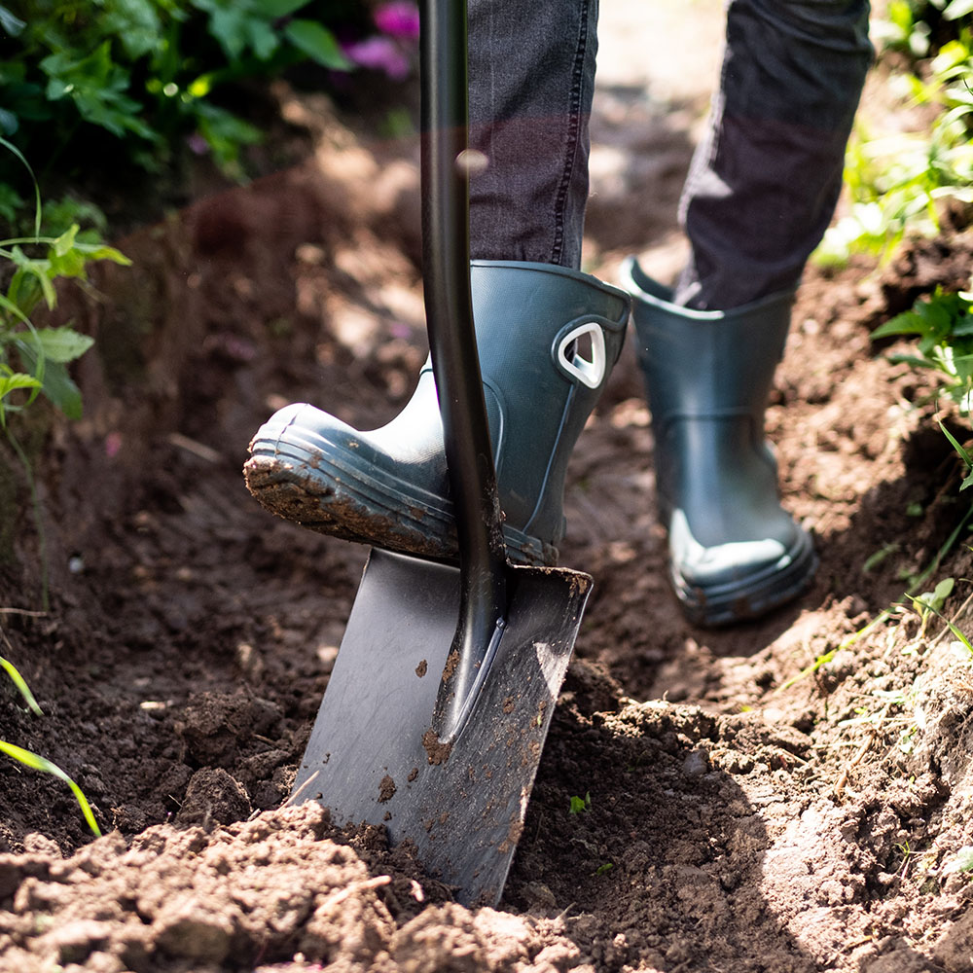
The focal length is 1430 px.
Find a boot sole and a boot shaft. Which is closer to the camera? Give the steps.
Boot sole: at (360, 499), depth: about 103.4 cm
Boot shaft: at (542, 376), depth: about 114.5 cm
Depths: 103.4 < 114.5
Answer: boot sole
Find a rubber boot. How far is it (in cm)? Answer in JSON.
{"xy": [411, 445], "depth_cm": 108.5}
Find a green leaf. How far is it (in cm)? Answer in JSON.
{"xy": [54, 380], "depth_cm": 123.9}
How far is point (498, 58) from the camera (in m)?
1.11
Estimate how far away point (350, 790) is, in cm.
106.8
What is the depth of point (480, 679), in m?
1.09
